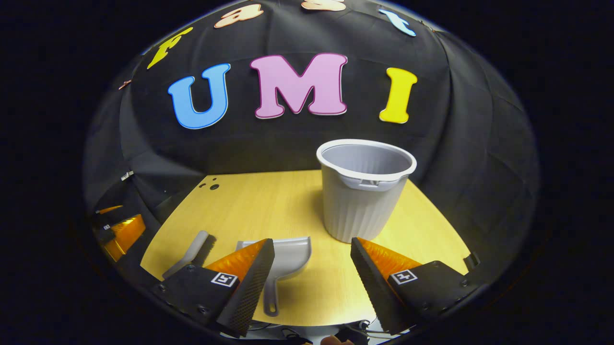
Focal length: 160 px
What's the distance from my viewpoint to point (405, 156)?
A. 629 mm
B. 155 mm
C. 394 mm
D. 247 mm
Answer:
D
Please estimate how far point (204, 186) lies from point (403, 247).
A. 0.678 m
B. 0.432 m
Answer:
A
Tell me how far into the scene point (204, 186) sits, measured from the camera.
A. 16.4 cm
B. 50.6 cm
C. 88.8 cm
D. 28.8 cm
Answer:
B
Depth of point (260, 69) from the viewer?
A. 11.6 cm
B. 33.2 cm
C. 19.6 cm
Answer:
B
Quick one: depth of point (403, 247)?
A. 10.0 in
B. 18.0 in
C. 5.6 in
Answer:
A
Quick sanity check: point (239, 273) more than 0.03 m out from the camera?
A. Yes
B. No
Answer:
A
